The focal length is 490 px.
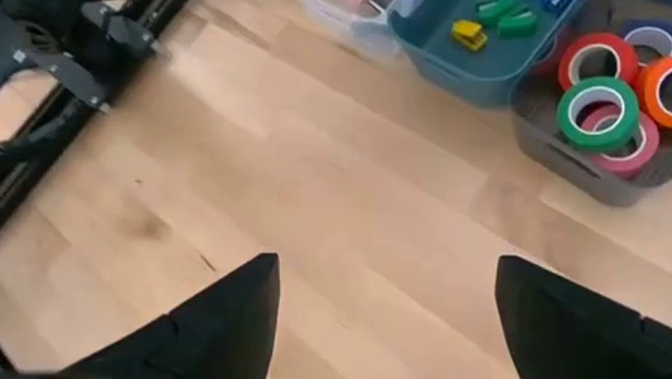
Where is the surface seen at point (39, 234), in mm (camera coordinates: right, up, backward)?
(-377, -57, -625)

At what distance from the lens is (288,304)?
0.489 metres

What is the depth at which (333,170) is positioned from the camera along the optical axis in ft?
1.721

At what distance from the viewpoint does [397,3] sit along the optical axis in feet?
1.604

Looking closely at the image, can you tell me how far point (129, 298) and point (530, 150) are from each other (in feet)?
1.485

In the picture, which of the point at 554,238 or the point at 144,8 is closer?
the point at 554,238

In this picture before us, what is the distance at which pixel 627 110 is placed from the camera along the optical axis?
0.390m

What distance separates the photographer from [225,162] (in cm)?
57.3

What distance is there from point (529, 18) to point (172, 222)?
448mm

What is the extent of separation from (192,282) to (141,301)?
0.065 metres

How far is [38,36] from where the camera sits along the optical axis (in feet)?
1.956

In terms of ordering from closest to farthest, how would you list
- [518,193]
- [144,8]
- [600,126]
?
[600,126], [518,193], [144,8]

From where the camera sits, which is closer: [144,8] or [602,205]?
[602,205]

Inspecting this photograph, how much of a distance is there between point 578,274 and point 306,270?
0.254 meters

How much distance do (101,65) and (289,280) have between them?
0.398 m

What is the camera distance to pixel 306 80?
0.577 m

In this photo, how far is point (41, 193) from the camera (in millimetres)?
648

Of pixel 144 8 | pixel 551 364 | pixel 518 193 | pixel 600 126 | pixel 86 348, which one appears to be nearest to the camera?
pixel 551 364

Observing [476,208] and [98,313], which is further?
[98,313]

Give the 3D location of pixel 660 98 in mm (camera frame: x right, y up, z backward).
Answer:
(286, 80, -419)

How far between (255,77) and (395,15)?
0.660 feet

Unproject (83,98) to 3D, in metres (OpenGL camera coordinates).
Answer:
(-0.333, 0.120, -0.647)

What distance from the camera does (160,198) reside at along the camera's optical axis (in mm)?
584
